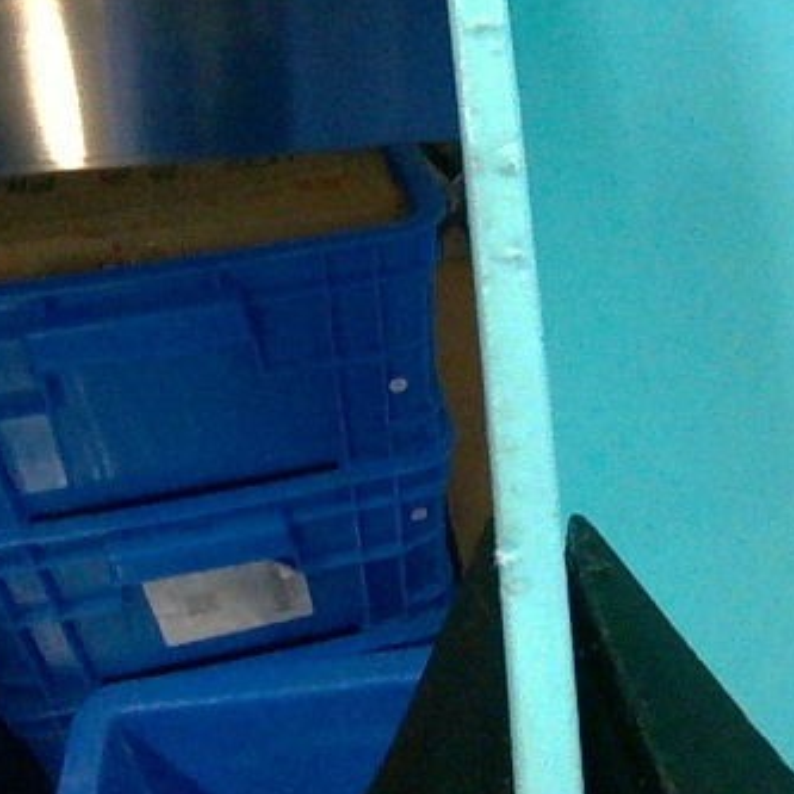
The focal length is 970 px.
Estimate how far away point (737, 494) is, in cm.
16.0
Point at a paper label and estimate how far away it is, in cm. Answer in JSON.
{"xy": [227, 602], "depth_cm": 60.2}
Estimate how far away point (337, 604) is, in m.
0.627
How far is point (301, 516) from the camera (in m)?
0.582
